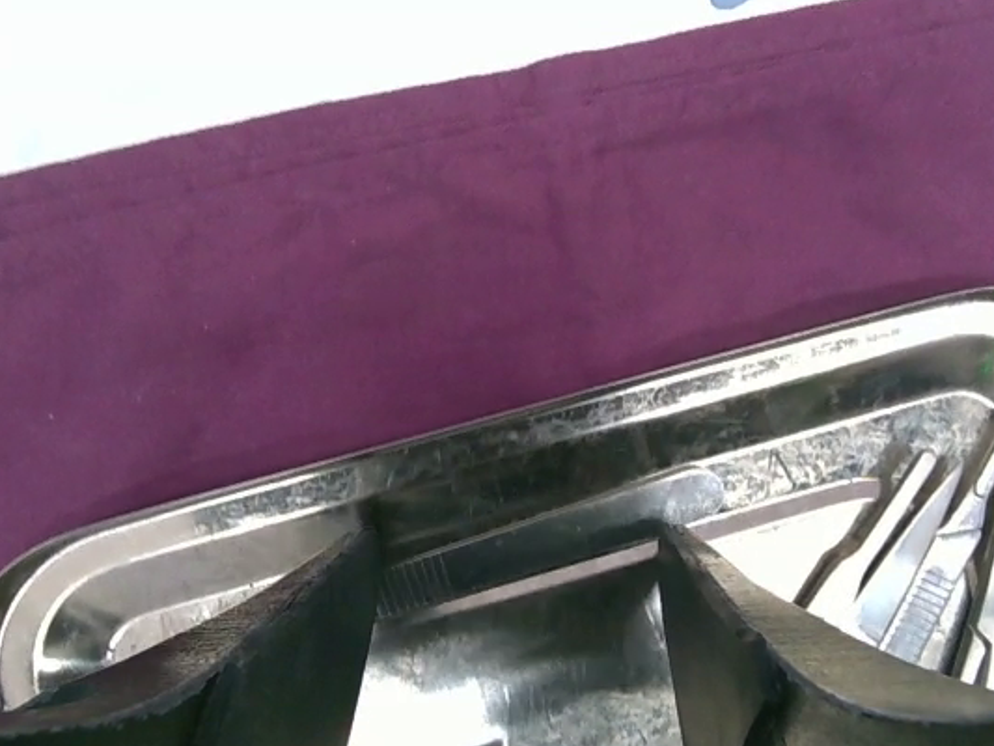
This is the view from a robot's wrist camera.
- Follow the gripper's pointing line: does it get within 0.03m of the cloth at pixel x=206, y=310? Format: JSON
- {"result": false}
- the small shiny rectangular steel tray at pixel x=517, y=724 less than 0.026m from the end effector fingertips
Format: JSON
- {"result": false}
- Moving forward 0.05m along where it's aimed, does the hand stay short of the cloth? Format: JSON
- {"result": false}
